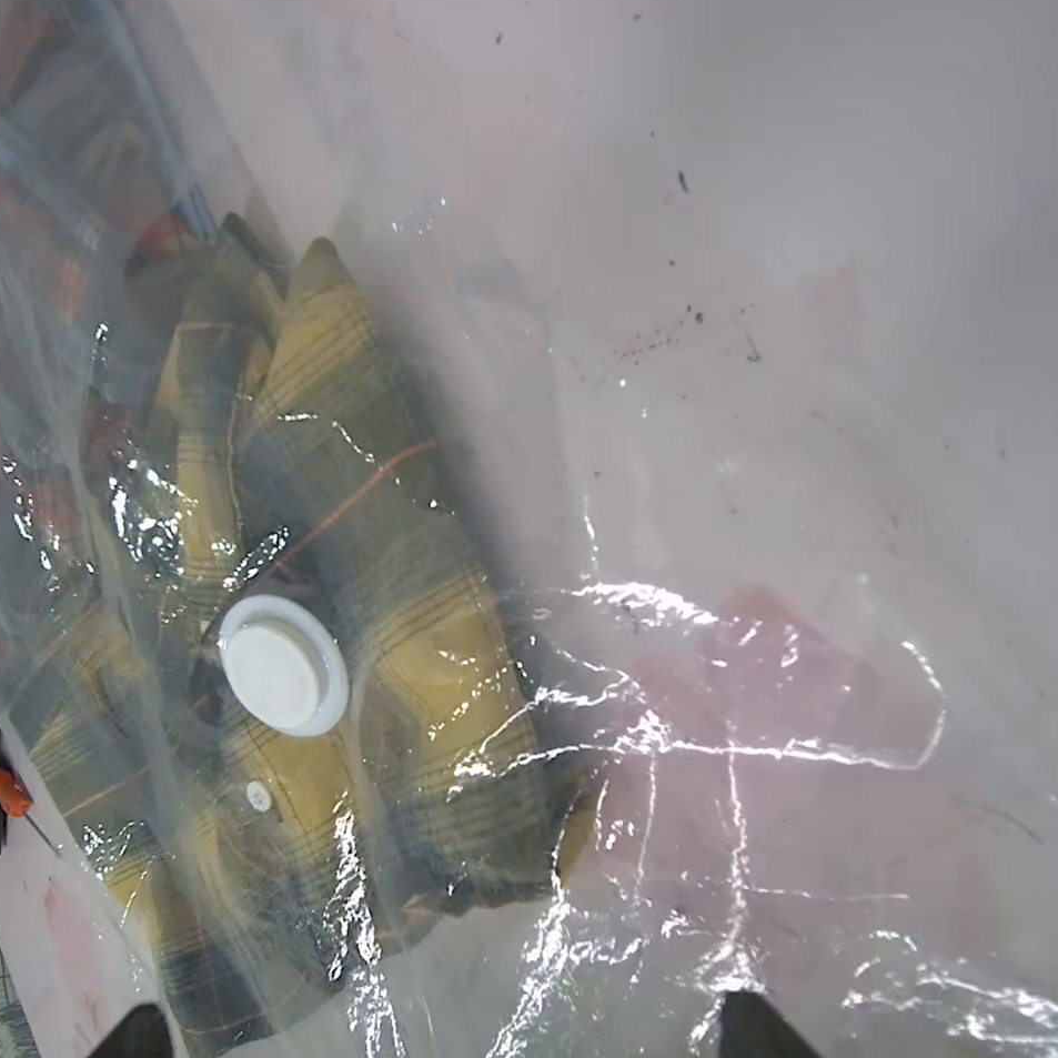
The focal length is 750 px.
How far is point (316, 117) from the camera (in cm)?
26.1
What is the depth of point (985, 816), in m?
0.166
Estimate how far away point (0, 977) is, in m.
0.840
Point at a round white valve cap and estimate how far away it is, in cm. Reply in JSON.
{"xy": [285, 671], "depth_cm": 25.5}
